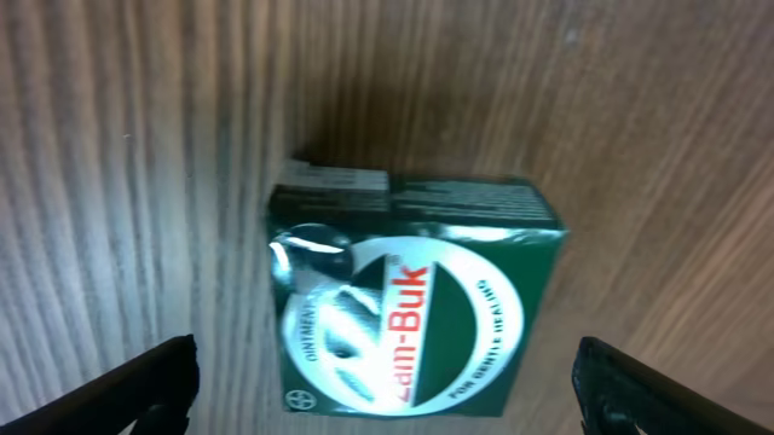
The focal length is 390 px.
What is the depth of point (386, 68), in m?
0.087
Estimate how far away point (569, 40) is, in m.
0.084
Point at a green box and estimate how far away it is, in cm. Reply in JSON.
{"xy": [415, 255], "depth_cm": 8.2}
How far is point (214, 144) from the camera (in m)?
0.095
